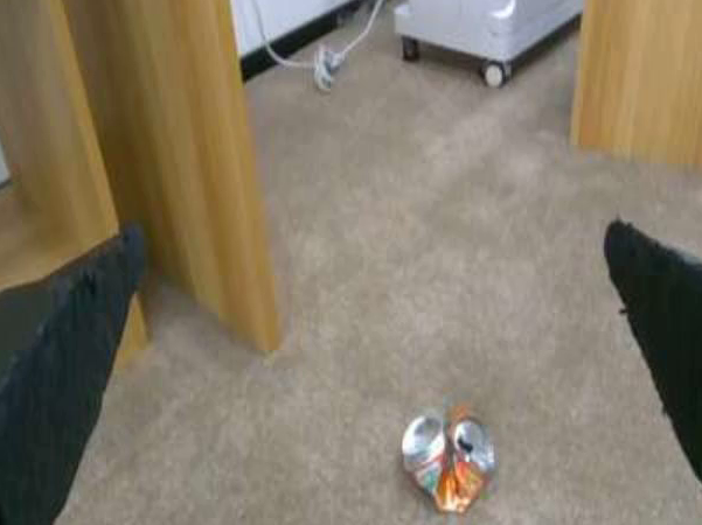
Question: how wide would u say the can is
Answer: Approximately 90 millimetres.

